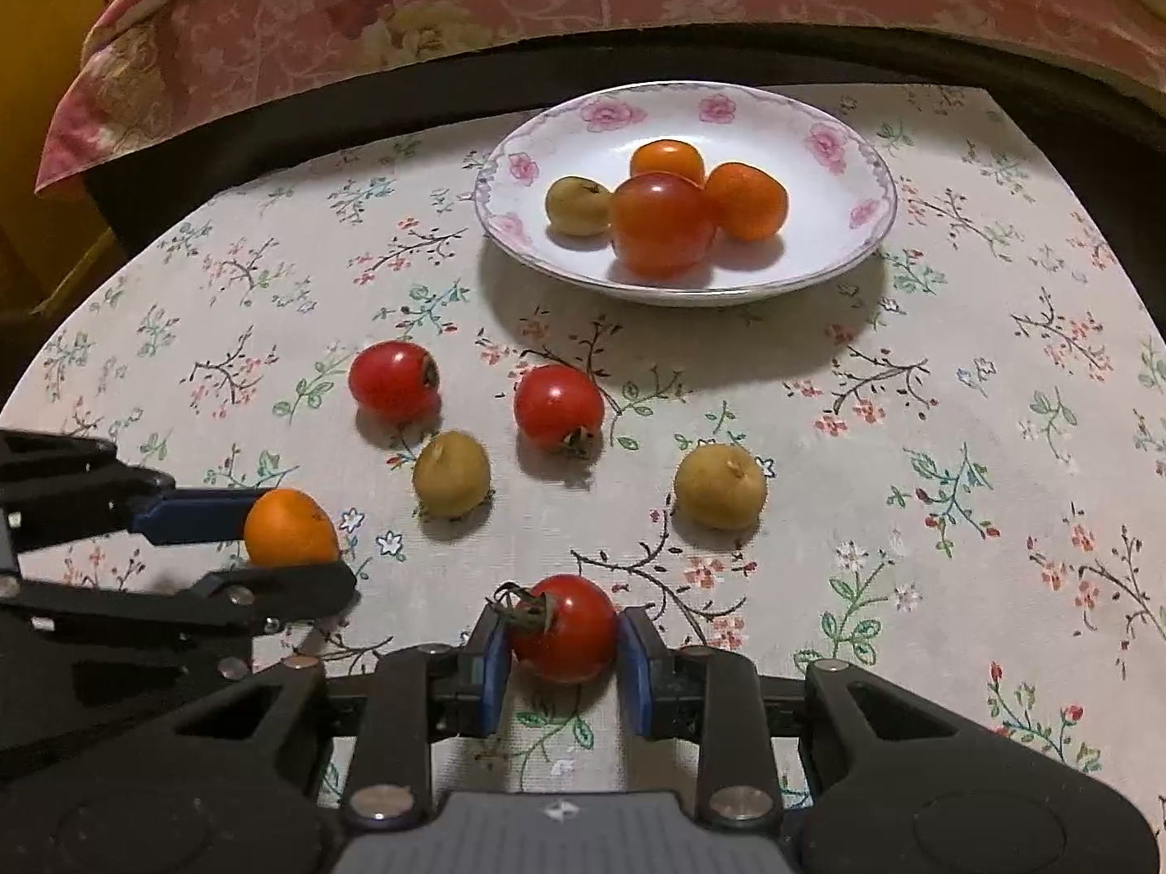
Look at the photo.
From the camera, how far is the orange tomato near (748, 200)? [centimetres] Roughly 21.2 cm from the viewpoint.
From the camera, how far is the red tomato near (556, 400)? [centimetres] Roughly 19.0 cm from the viewpoint.
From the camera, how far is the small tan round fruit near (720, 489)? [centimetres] Roughly 16.9 cm from the viewpoint.
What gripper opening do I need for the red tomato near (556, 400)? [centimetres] About 2.8 cm across.
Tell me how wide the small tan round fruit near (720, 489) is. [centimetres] Around 2.7 cm across.
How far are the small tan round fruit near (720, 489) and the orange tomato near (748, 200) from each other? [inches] Somewhere around 4.8 in.
